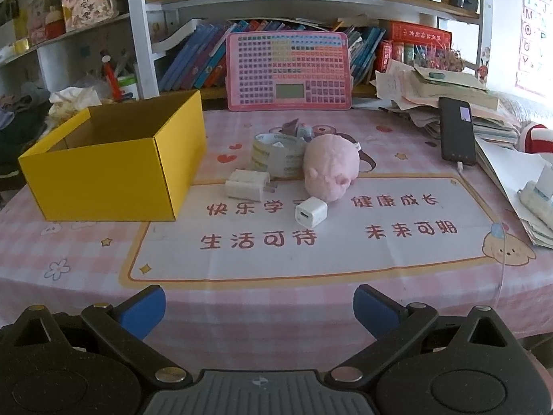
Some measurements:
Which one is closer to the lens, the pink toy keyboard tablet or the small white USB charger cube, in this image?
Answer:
The small white USB charger cube sits closer.
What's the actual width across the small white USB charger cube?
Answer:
Around 4.1 centimetres across.
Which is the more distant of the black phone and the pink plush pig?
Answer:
The black phone is further.
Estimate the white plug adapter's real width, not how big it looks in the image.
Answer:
5.5 centimetres wide.
